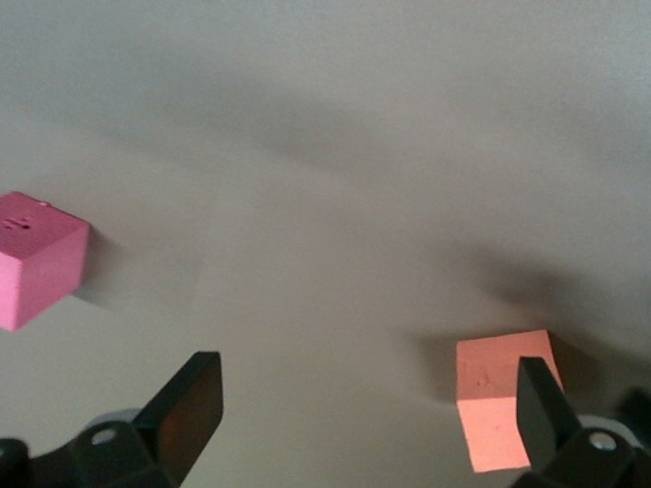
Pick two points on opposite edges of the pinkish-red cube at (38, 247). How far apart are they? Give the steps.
True size ≈ 8.0 cm
Edges: (38, 200), (38, 314)
Size in pixels = 314 − 200 = 114 px
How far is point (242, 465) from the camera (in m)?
0.424
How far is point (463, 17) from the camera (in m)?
0.281
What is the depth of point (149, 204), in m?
0.348
